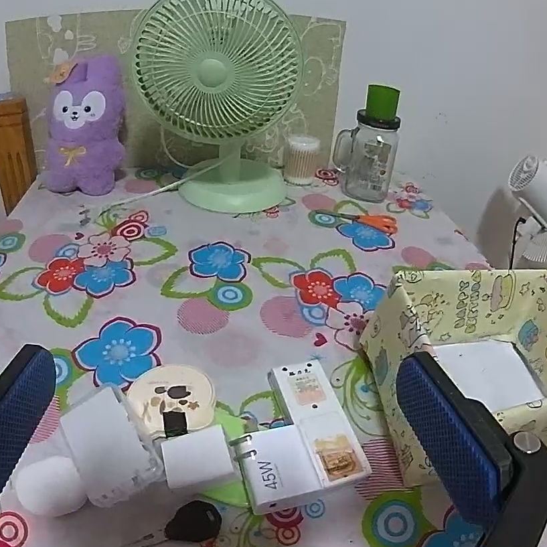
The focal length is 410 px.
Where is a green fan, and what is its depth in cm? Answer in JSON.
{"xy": [219, 98], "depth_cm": 48.2}
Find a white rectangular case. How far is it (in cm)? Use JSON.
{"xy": [315, 416], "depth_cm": 29.2}
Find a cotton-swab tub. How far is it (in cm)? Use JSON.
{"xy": [303, 157], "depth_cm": 67.8}
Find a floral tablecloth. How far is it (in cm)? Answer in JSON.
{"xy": [191, 312], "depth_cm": 42.3}
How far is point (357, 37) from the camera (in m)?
0.654
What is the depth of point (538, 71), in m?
0.688
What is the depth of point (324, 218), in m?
0.603
